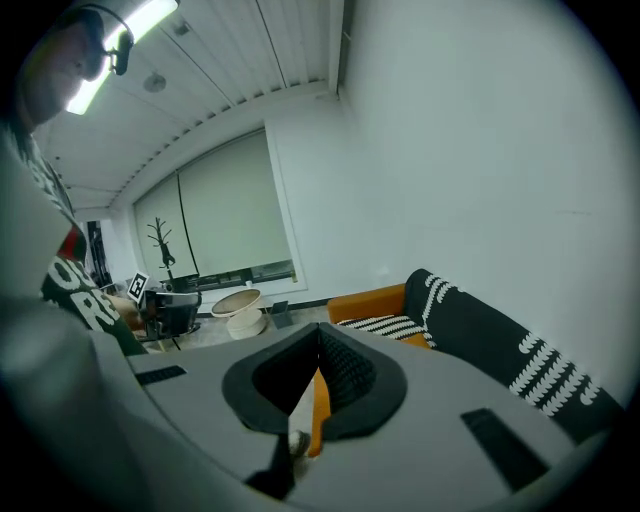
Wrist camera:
pixel (x=192, y=160) distance from viewpoint (meters): 1.71
depth of pixel (x=404, y=174) (meters): 0.86
depth to pixel (x=283, y=266) (meters): 2.10
distance between pixel (x=420, y=339) and pixel (x=283, y=266) (meters): 1.84
camera proximity pixel (x=194, y=187) vs pixel (x=394, y=211): pixel (x=394, y=211)
depth to pixel (x=420, y=339) (meters): 0.57
